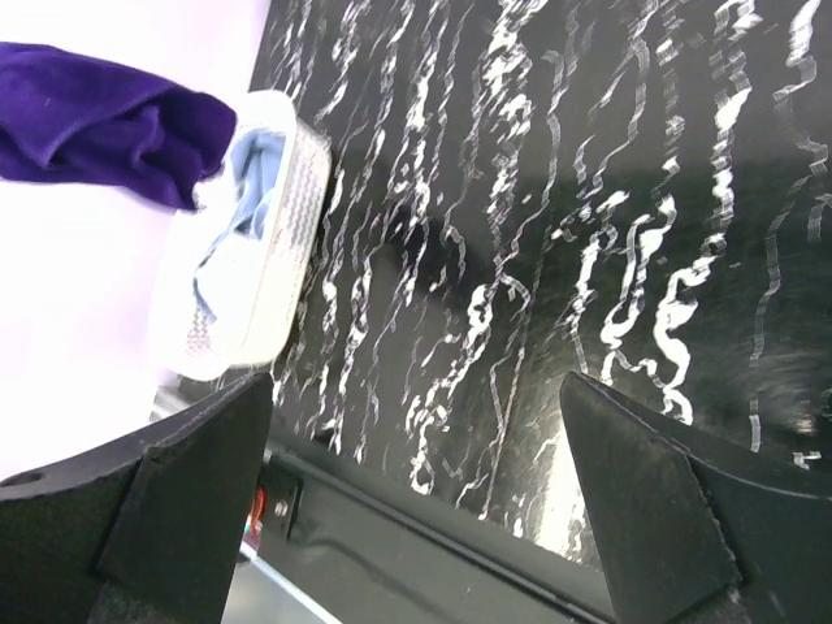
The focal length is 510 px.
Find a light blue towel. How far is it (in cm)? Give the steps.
Position in the image: (255, 155)
Edges: (212, 321), (266, 131)
Span in pixels = √((266 − 212)² + (321 − 131)²) = 198 px
Physical span ≈ 27.7 cm
Distance from the camera = focal length × physical span ÷ span in pixels = 510 × 27.7 ÷ 198 = 71.3 cm
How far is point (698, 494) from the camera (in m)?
0.08
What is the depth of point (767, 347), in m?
0.33
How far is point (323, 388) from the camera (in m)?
0.60
